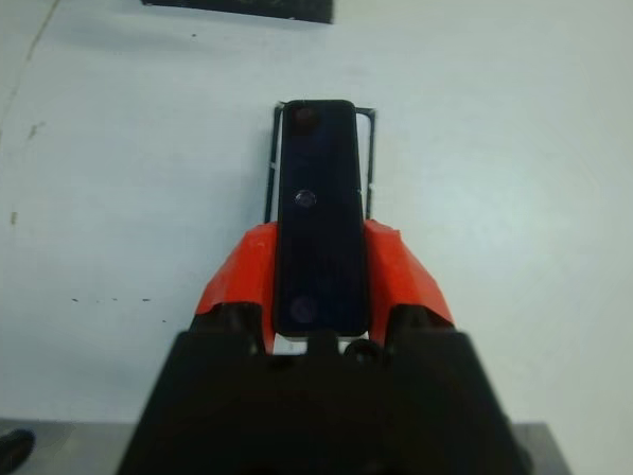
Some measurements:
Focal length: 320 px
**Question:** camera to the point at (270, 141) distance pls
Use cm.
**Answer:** approximately 16.8 centimeters

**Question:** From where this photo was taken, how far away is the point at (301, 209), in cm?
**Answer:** approximately 11.1 centimeters

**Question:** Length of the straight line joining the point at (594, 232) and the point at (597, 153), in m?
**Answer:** approximately 0.044 meters

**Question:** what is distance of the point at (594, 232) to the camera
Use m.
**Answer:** approximately 0.162 meters

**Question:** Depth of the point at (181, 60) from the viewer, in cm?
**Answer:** approximately 17.6 centimeters

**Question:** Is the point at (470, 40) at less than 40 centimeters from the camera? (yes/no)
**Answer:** yes

